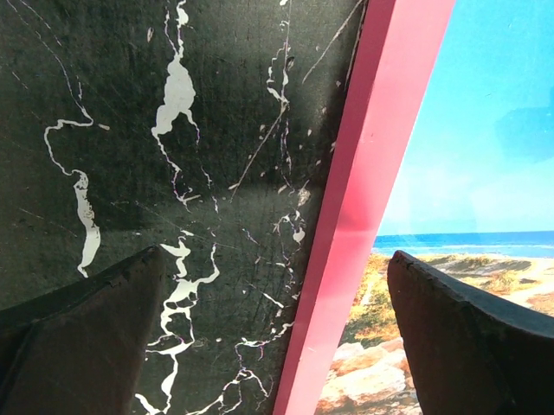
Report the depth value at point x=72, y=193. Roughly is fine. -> 15 cm
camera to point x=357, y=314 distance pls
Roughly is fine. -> 21 cm
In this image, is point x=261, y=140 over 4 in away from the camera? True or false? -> True
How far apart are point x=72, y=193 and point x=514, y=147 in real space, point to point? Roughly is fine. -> 19 cm
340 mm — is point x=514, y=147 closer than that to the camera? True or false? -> True
